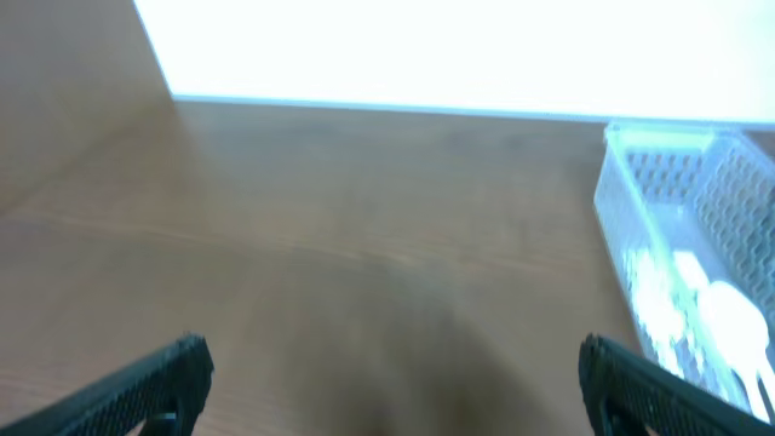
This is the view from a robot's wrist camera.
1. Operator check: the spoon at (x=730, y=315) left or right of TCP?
Right
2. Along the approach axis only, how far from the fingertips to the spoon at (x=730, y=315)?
18.4 cm
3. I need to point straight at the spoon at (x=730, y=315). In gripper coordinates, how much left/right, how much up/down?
Right by 28.1 cm, down by 14.1 cm
